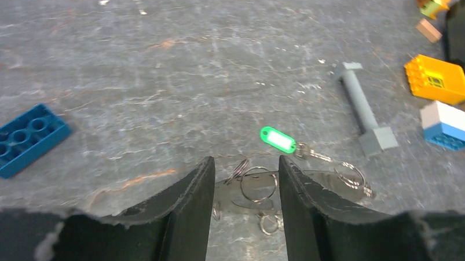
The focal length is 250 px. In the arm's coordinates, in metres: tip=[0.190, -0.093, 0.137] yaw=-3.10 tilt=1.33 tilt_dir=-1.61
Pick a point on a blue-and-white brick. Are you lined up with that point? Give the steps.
Blue-and-white brick: at (445, 121)
Where the gripper would land if lowered vertically: (210, 199)
Offset right in the picture ≈ 0.347 m
Offset up in the picture ≈ 0.125 m
Picture right, in the arm's axes = (cos(yaw), sin(yaw)) = (cos(-3.10), sin(-3.10)) = (-0.999, -0.042)
Picture up, in the arm's axes = (-sin(yaw), cos(yaw)) = (0.042, -0.999)
Move = offset right * picture right + offset up * picture up = 0.347 * (-0.999, -0.042) + 0.125 * (0.042, -0.999) = (-0.341, -0.139) m
Target = tip + move = (0.190, -0.093) + (-0.341, -0.139) = (-0.151, -0.232) m
Length of the move = sqrt((-0.341)^2 + (-0.139)^2) = 0.368 m
Lined up (within 0.02 m)? 0.368 >= 0.02, so no
